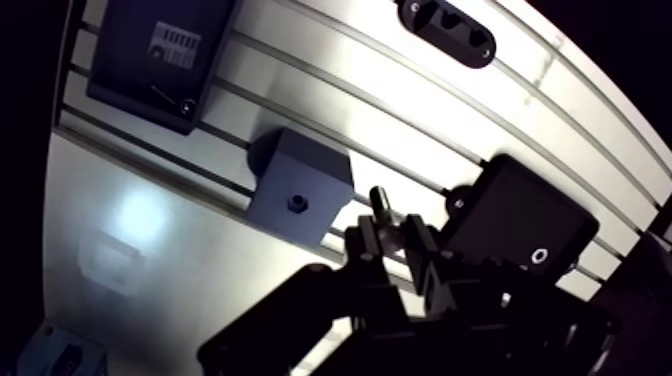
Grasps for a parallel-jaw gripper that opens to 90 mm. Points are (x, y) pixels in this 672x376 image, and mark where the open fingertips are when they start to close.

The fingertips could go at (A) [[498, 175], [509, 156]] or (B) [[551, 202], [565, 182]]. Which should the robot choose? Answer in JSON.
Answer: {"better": "B", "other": "finger_hits_object"}

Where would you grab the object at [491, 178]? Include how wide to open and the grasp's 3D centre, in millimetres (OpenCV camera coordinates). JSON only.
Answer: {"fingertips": [[551, 201], [563, 181]], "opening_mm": 29, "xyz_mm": [285, 0, 401]}

